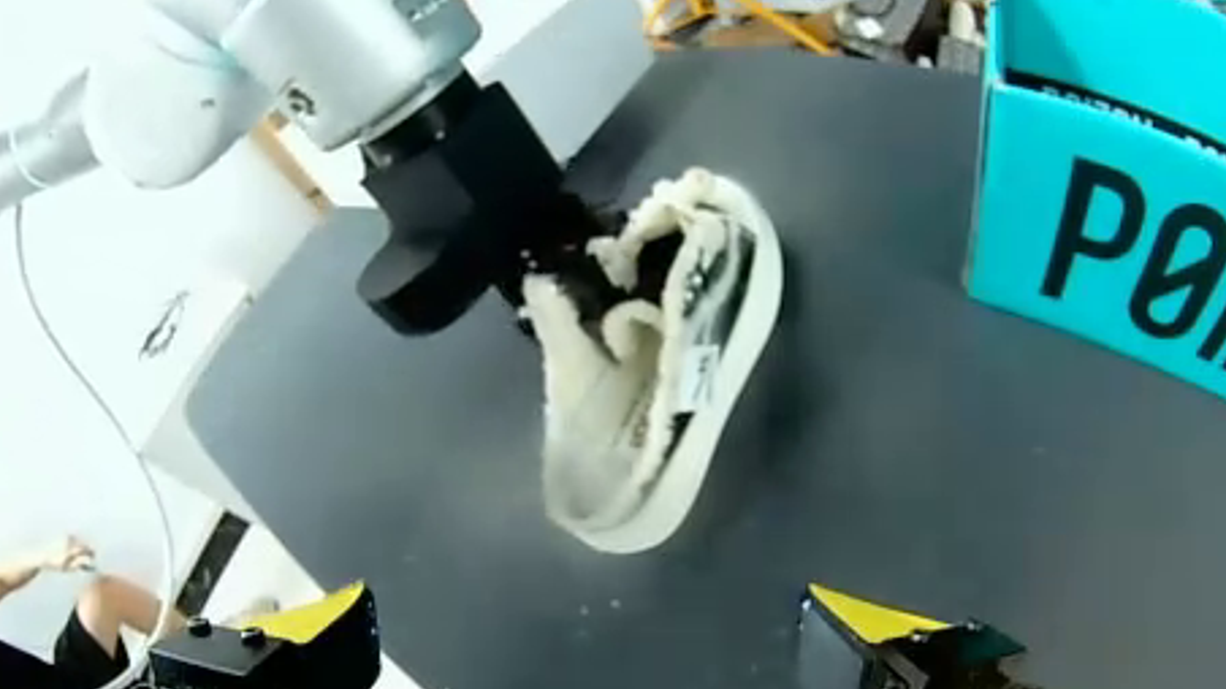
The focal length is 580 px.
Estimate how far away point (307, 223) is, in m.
1.420
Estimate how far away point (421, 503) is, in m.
0.384
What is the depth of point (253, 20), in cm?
15.6
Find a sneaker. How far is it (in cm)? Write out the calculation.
Location: (657, 402)
Edge pixels: (524, 301), (736, 398)
Apparent size = √((736 − 524)² + (398 − 301)²) = 233 px
Physical size ≈ 12.4 cm
Distance = focal length × physical size / apparent size = 580 × 12.4 / 233 = 30.9 cm
